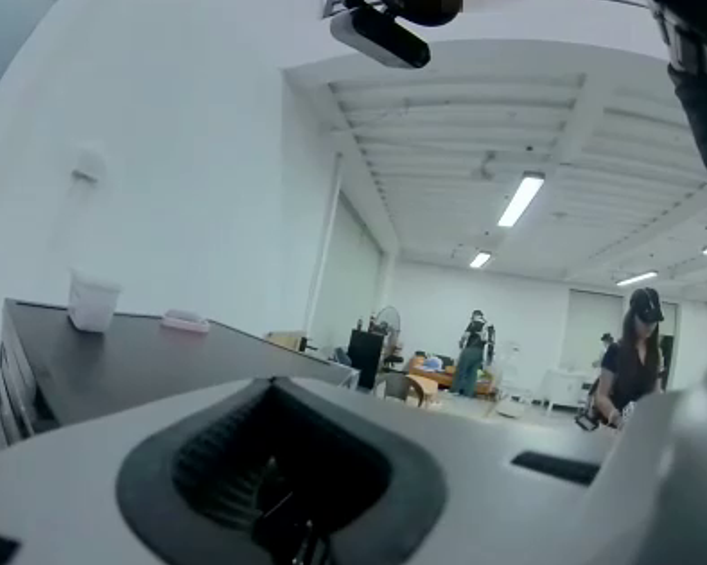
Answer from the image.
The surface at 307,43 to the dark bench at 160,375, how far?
My estimate is 1.782 m.

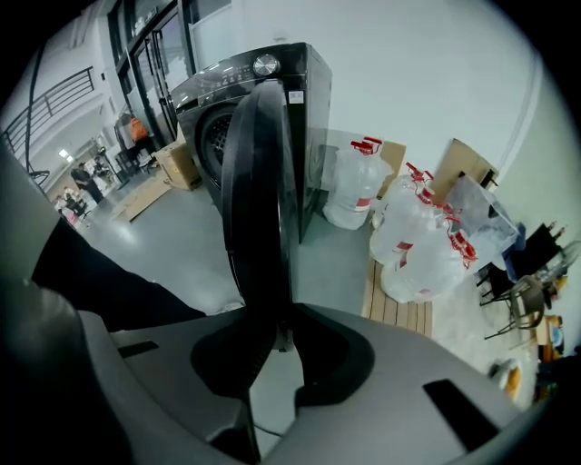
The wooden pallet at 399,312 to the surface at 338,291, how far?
My estimate is 0.378 m.

